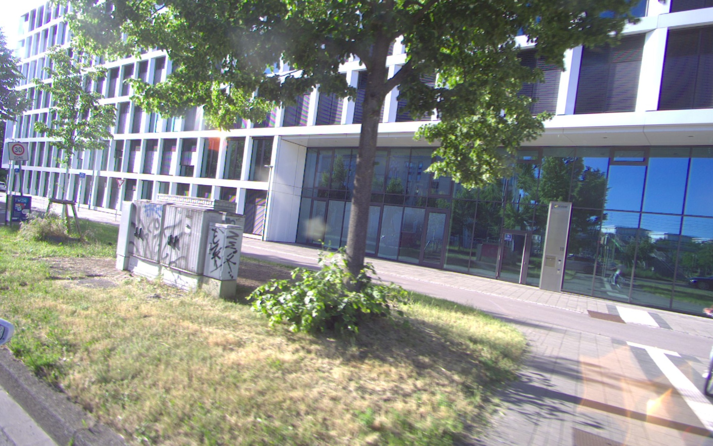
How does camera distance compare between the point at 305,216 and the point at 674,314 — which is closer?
the point at 674,314

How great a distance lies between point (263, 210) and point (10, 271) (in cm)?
1808

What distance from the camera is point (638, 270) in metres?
15.1

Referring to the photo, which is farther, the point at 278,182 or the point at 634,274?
the point at 278,182

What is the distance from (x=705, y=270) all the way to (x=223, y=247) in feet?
57.2

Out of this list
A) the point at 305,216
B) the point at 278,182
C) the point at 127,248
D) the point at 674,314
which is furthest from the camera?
the point at 305,216

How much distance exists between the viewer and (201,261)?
6.23 meters

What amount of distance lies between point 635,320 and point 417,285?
22.0 feet

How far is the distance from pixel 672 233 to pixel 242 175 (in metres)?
23.0

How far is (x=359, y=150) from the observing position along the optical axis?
5127 millimetres

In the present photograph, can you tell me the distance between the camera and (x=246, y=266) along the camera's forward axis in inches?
462

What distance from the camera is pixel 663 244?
14.7 m

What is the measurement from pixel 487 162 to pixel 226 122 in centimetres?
461

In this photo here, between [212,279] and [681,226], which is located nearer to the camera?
[212,279]

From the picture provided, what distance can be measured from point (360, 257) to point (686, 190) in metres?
15.9

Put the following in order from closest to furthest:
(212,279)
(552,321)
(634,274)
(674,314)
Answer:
(212,279) < (552,321) < (674,314) < (634,274)

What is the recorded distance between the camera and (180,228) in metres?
6.51

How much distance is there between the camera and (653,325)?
35.6 ft

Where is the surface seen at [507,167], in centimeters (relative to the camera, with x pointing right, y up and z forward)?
(252, 107, 620)

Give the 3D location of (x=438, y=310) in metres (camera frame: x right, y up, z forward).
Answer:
(1.83, -1.71, 8.41)

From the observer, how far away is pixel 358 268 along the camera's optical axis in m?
5.18

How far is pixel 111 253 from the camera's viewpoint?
935 centimetres

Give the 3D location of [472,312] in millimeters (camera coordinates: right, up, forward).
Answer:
(2835, -1888, 9114)
